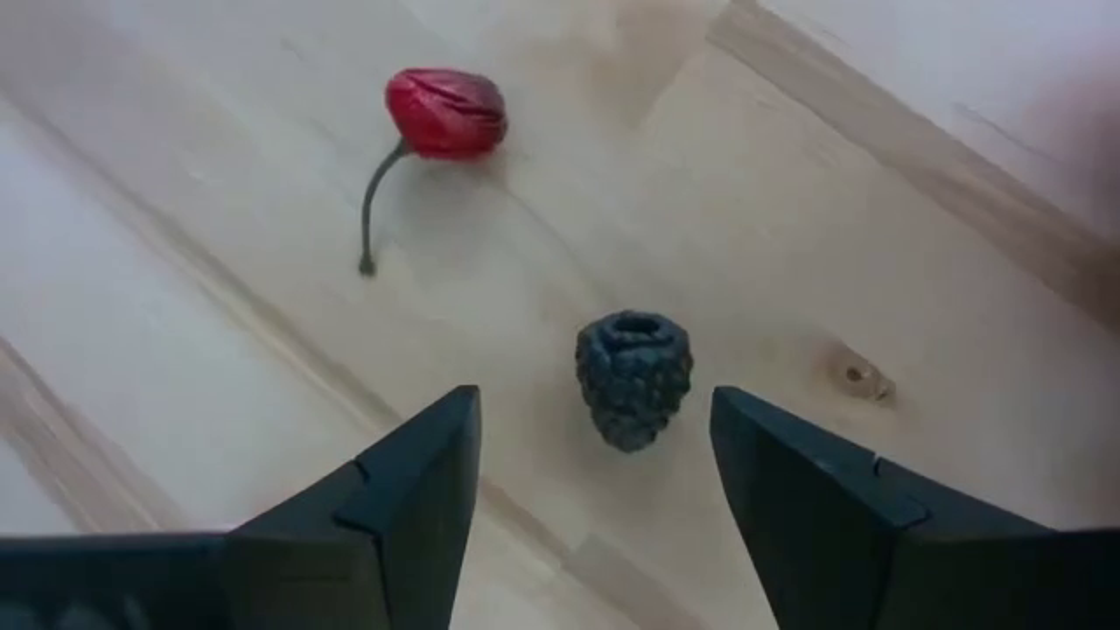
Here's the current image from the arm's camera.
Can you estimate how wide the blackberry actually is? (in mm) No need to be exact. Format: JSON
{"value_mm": 21}

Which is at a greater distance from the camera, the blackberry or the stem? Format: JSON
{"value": "stem"}

